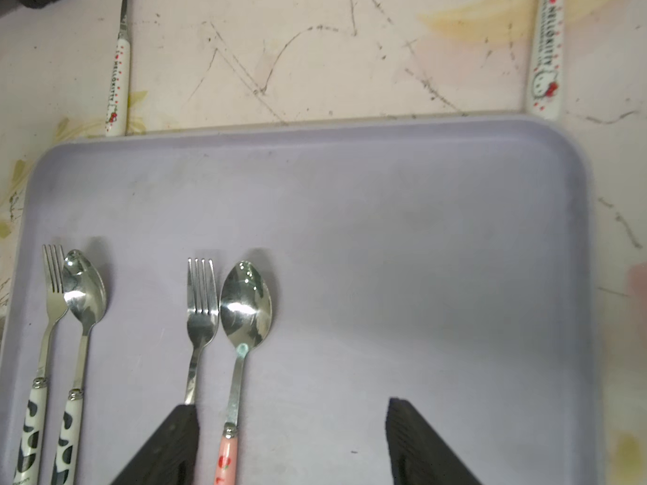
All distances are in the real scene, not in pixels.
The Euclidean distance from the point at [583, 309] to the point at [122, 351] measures 282 millimetres.
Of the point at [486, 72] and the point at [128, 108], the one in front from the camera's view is the point at [486, 72].
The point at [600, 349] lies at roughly 176 millimetres from the camera.
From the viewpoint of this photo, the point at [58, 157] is 240 millimetres away.
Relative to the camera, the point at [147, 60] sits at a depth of 245 millimetres.
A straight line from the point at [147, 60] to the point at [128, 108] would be 40 millimetres long.
